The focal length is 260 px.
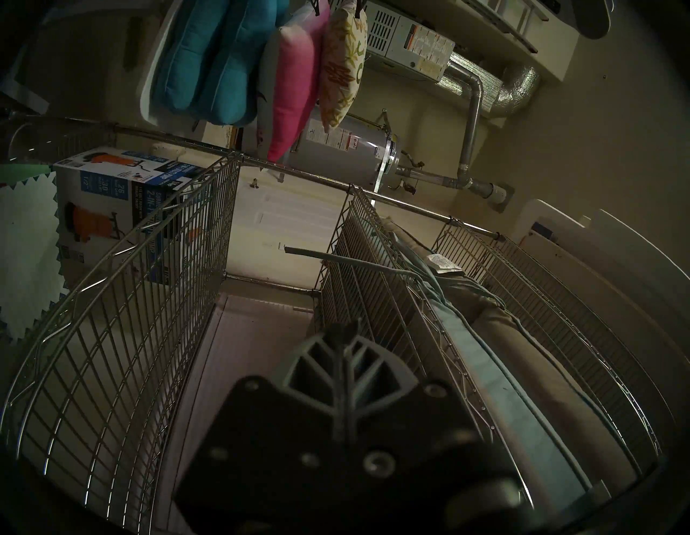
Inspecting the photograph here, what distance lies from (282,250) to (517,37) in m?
2.443

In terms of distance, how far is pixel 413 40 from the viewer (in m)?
1.733

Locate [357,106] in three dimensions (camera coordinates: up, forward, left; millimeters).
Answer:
(1562, 2541, -158)

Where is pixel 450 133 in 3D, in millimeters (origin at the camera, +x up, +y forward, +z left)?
(1407, 2746, -1203)

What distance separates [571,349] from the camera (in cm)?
48.9

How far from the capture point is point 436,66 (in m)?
1.848

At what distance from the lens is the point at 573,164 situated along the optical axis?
5.820 feet

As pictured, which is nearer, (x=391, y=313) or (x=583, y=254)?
(x=391, y=313)

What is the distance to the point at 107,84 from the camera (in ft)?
3.412

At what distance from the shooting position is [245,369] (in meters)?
0.822

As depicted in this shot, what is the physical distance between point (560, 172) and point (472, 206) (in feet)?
3.436

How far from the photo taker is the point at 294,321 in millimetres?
1075

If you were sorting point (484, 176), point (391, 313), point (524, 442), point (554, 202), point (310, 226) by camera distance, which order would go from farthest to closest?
point (484, 176) > point (554, 202) > point (310, 226) > point (391, 313) > point (524, 442)

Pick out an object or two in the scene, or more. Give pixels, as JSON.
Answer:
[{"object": "shelf", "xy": [122, 335]}]

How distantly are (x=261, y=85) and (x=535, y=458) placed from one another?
83.3cm

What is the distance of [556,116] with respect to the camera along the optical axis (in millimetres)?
1962

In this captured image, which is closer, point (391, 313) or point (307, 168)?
point (391, 313)

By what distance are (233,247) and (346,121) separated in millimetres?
1674
